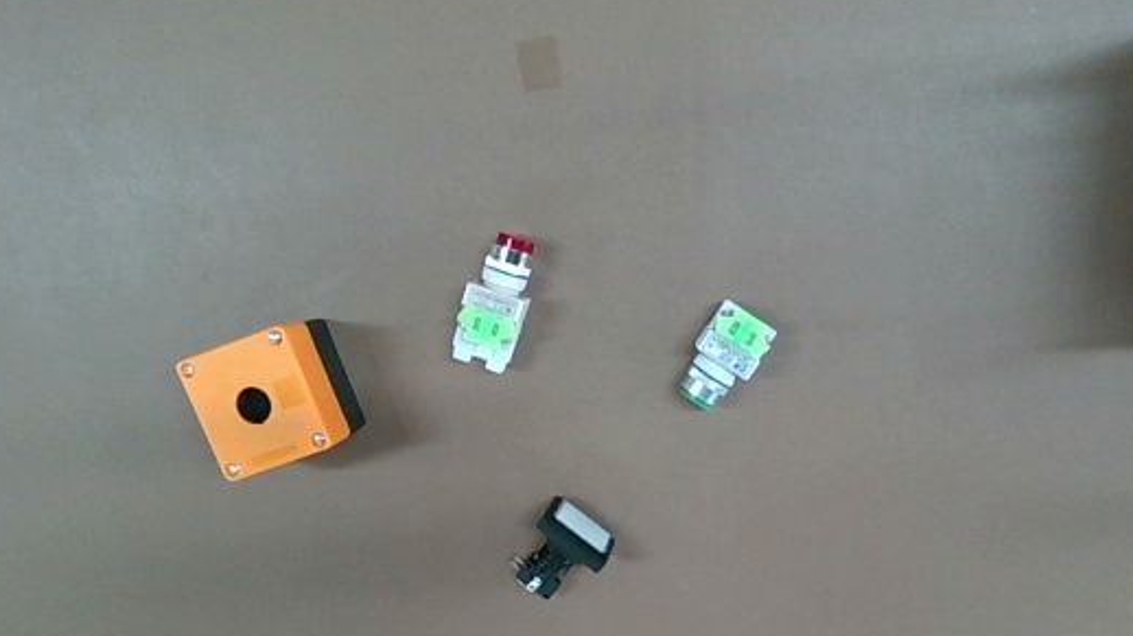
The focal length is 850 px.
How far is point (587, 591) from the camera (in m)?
0.577
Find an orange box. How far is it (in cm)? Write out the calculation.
Pixel: (274, 396)
Edge pixels: (202, 424), (341, 372)
Size in pixels = √((341 − 202)² + (424 − 372)²) = 148 px
True size ≈ 8.6 cm
Distance from the camera = focal length × true size ÷ size in pixels = 850 × 8.6 ÷ 148 = 49.4 cm
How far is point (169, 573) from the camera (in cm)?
59.0
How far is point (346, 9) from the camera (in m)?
0.505
